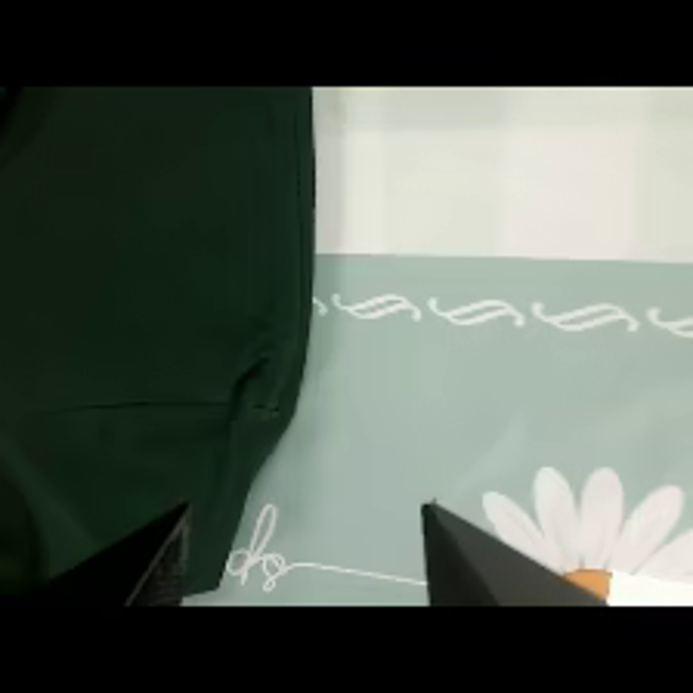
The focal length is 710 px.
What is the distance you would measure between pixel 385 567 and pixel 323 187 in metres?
0.165

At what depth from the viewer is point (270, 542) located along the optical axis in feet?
1.072

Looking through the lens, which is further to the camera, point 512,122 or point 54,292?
point 54,292

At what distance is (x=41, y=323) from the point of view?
0.328m

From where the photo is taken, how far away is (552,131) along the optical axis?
0.231 m

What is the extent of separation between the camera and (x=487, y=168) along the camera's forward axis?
0.791 ft

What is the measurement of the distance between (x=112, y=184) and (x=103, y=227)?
19 mm

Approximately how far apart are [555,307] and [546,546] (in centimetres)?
9.9

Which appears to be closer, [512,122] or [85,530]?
[512,122]

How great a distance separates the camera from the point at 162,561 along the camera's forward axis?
0.163m

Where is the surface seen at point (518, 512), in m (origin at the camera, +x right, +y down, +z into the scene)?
(0.087, 0.051, 0.285)

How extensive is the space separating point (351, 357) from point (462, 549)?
13.2 cm

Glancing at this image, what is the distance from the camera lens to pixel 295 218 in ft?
0.890

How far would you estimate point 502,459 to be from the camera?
279 mm

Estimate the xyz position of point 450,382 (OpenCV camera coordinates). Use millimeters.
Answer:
(58, -1, 274)

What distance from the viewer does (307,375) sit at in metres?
0.294

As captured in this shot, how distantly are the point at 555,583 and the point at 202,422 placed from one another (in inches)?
7.82

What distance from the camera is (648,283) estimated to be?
23.9cm

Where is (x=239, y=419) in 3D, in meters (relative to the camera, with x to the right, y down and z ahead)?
(-0.027, 0.015, 0.309)
